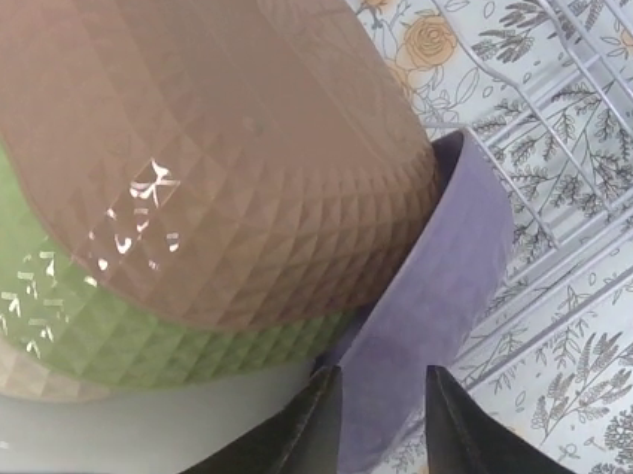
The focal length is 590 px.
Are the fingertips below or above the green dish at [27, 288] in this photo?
below
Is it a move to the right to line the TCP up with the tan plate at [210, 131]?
no
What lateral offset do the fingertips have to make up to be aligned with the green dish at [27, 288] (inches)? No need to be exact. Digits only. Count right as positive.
-3
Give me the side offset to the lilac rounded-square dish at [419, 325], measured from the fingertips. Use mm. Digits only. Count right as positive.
+10
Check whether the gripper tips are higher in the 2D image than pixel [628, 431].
yes
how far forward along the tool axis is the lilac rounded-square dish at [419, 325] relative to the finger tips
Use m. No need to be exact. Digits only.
0.02
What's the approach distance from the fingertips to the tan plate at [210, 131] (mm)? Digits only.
36
